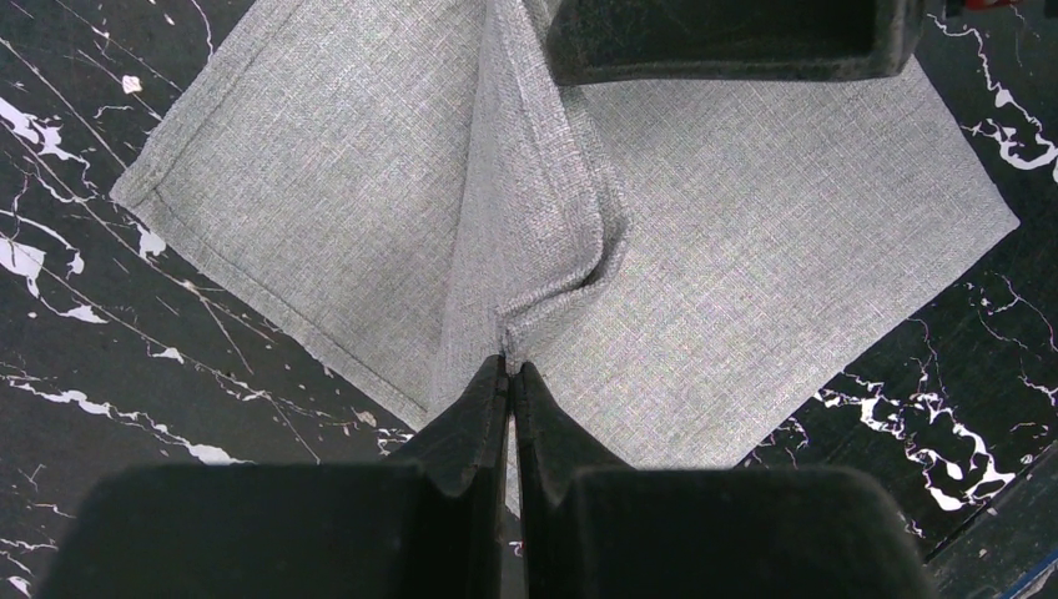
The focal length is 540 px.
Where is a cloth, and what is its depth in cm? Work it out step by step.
Location: (674, 237)
Opposite edges: (139, 159), (941, 290)
Span in the image = √((941 - 139)² + (290 - 159)²) = 813 px
Physical span ≈ 31.4 cm
Depth = focal length · physical span / span in the image = 540 · 31.4 / 813 = 20.9 cm
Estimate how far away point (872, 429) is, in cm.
27.2
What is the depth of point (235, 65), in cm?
18.7
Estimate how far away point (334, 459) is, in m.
0.24
